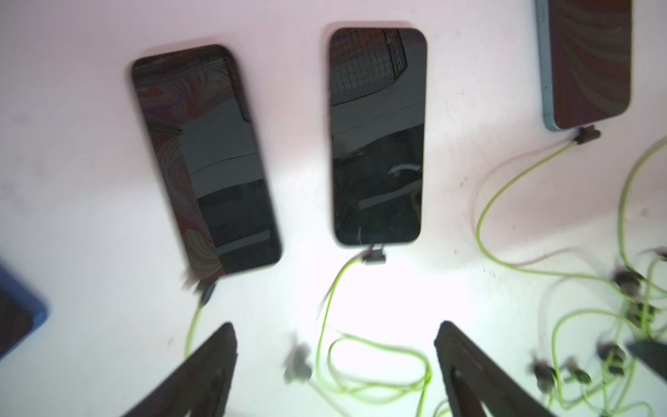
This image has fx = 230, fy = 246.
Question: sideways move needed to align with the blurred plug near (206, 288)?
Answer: Compared with the fingertips, the blurred plug near (206, 288) sits off to the side by 10 cm left.

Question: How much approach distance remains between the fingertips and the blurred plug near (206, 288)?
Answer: Counting only the direction the gripper points, the blurred plug near (206, 288) is ahead of the jaw tips by 7 cm.

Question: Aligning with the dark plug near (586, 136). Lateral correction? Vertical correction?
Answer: Centering the claw on the dark plug near (586, 136) means moving it 21 cm right and 5 cm up.

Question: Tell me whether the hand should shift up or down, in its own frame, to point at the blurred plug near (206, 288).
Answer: In the gripper frame, pointing straight at the blurred plug near (206, 288) requires the gripper to move down.

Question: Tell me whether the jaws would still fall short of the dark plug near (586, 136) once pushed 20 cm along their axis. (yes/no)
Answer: No

